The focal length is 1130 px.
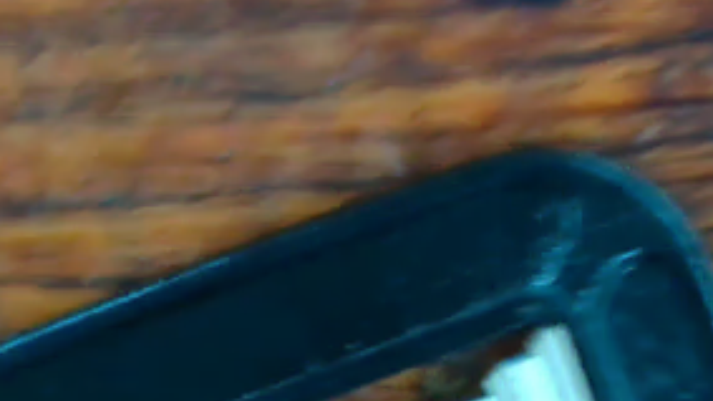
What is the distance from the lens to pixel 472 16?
305mm

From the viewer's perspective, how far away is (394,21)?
305mm

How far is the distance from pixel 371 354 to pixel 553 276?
0.170 ft

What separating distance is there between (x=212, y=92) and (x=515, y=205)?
0.085m

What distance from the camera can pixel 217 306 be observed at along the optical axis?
11.79 inches

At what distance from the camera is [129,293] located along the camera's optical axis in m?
0.301

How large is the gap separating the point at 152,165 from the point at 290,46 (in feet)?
0.160

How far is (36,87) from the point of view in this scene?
305 mm

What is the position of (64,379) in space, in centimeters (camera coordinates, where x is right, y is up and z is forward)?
(-7.8, -4.8, 30.1)

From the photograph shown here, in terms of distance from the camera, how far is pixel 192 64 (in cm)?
30.5

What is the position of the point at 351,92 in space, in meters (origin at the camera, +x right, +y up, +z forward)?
(-0.001, 0.029, 0.306)

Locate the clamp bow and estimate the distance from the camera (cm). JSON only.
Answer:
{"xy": [215, 392], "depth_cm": 30.1}

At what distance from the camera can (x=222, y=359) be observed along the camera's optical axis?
300 mm

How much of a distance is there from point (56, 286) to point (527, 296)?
128 millimetres

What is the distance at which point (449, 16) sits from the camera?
1.000 feet
